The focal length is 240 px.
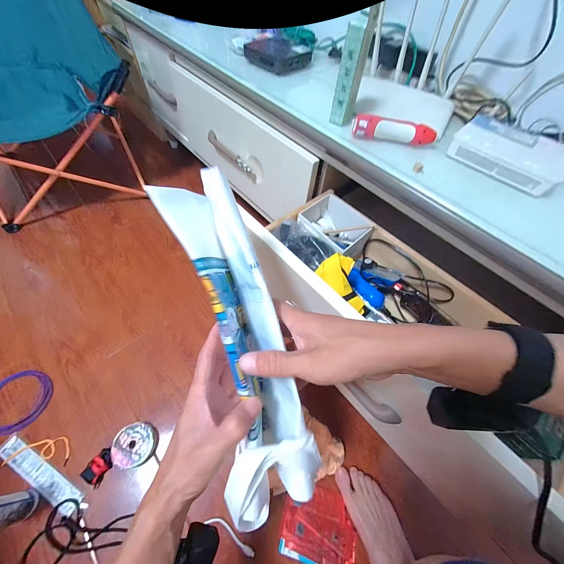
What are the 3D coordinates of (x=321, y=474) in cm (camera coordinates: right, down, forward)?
(8.0, 38.8, 48.8)

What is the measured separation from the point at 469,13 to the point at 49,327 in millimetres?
1163

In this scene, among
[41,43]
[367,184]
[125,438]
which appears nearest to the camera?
[367,184]

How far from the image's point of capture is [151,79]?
33.32 inches

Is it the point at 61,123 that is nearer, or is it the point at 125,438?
the point at 125,438

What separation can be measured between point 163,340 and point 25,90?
0.892m

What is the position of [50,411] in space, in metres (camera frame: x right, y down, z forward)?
(-0.525, 0.293, 0.548)

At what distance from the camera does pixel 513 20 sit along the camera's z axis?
0.401 m

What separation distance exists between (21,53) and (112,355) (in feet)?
3.239

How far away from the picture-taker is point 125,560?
193 millimetres

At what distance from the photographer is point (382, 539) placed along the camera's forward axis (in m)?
0.442

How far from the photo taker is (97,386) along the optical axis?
0.579 meters

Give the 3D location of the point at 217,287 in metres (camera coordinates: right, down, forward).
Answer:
(-0.062, 0.005, 0.230)

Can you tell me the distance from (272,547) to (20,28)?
152.2 centimetres

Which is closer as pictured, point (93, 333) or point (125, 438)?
point (125, 438)

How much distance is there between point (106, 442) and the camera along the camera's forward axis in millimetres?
516

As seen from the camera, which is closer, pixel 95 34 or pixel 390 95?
pixel 390 95

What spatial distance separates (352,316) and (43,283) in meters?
0.890

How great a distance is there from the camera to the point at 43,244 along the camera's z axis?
30.93 inches

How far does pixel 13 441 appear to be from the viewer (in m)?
0.508

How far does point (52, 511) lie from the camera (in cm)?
45.7

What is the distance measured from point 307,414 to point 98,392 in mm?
496

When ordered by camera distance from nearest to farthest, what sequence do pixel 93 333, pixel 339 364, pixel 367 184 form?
pixel 339 364 → pixel 367 184 → pixel 93 333
